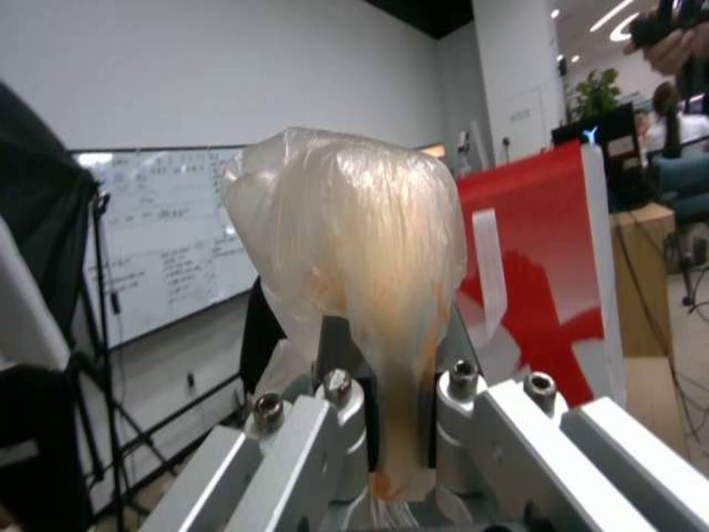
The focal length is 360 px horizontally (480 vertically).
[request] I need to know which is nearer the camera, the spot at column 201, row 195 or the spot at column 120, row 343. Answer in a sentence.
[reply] Pretty sure it's the spot at column 120, row 343.
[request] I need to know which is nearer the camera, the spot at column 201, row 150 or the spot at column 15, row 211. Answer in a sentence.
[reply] Pretty sure it's the spot at column 15, row 211.
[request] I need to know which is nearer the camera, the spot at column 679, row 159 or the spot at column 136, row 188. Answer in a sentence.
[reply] Pretty sure it's the spot at column 136, row 188.
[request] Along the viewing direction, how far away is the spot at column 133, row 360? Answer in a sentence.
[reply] It's about 2.28 m away.
